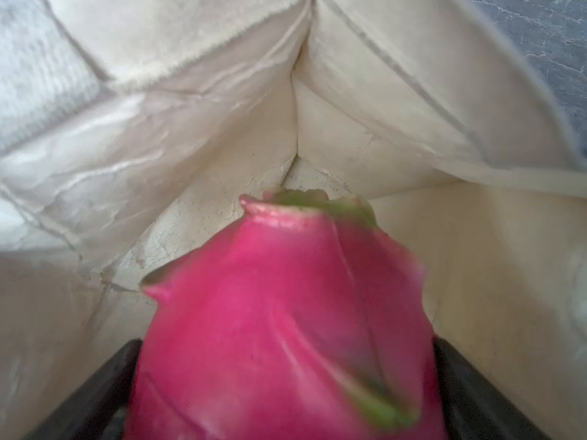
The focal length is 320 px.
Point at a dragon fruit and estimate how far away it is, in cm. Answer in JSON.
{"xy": [287, 374], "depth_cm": 5.9}
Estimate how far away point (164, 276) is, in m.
0.08
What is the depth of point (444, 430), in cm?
7.5
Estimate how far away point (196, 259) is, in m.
0.08
